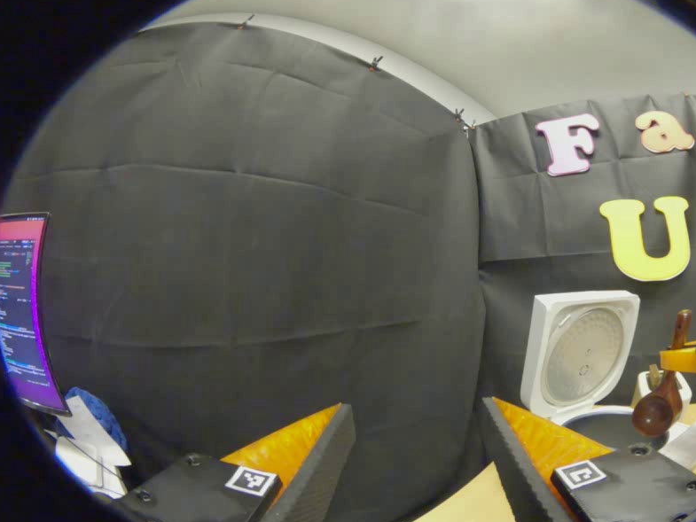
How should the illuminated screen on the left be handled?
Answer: Gently, without pressing on the display.
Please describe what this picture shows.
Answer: The picture shows a two-fingered gripper with orange inner pads in front of black fabric-like sheeting, with decorative letters, a white appliance-like object with an open lid and a brown wooden utensil on the right, and a lit screen on the left.
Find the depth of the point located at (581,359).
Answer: ~36.5 cm
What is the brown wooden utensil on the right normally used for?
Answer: It appears to be a ladle or deep spoon, which is normally used for scooping and serving food or liquid.
